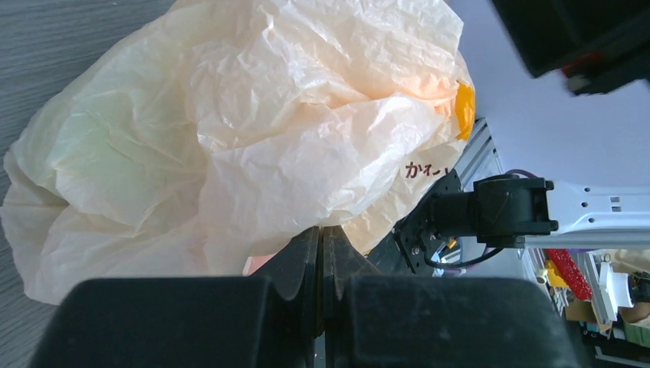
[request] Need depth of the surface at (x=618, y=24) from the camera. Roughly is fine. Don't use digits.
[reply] Six inches
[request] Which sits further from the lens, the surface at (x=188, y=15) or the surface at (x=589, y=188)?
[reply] The surface at (x=589, y=188)
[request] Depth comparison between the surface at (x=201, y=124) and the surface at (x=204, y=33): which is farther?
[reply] The surface at (x=204, y=33)
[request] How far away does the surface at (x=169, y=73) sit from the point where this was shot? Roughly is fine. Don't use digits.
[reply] Seven inches
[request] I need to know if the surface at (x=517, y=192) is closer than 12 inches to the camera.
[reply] No
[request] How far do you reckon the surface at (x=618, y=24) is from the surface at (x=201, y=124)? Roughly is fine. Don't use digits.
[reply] Seven inches
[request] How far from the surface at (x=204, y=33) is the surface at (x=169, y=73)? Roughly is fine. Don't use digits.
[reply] One inch
